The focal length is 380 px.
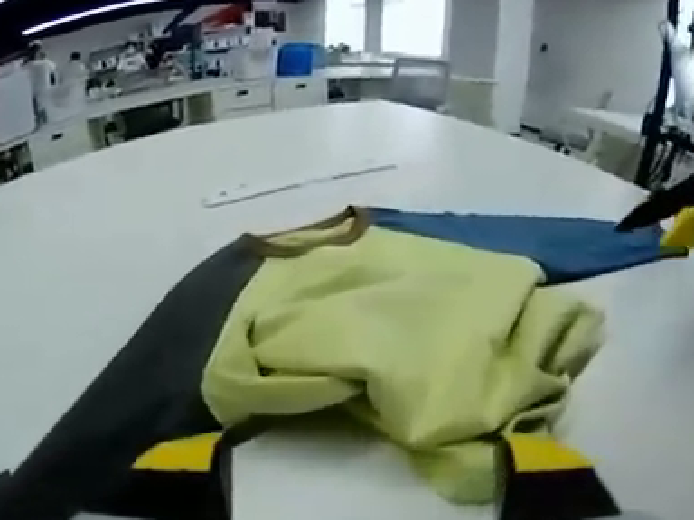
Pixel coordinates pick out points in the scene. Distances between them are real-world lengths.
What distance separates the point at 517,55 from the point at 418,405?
16.236ft

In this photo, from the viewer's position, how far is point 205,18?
5399 mm

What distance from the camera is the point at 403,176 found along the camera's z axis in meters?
0.56

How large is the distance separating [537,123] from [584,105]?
78.0 cm

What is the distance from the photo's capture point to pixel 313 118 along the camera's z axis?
3.052ft

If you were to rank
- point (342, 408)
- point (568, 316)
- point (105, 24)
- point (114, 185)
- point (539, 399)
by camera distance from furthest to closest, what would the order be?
point (105, 24) > point (114, 185) > point (568, 316) > point (342, 408) > point (539, 399)

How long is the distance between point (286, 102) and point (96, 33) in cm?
515.9

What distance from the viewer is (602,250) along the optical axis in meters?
0.37

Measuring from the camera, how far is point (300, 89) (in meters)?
2.41

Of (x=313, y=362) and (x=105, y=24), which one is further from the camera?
(x=105, y=24)

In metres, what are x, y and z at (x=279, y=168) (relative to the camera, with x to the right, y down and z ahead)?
(-0.106, -0.142, 0.576)

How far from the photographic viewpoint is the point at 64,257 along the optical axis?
1.176 feet

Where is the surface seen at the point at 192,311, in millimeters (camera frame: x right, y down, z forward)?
(-119, 38, 273)

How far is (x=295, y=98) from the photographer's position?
7.911 ft

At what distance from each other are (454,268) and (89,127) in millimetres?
2358

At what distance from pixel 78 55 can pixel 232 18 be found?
2.80 metres

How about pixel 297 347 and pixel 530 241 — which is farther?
pixel 530 241

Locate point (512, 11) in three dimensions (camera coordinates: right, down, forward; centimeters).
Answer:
(192.9, -300.0, 352.3)

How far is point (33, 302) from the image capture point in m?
0.28

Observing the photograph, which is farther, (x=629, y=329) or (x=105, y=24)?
(x=105, y=24)

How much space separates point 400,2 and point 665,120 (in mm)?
5995

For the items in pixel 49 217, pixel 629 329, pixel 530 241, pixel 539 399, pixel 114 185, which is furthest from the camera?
pixel 114 185

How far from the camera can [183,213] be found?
1.459 ft
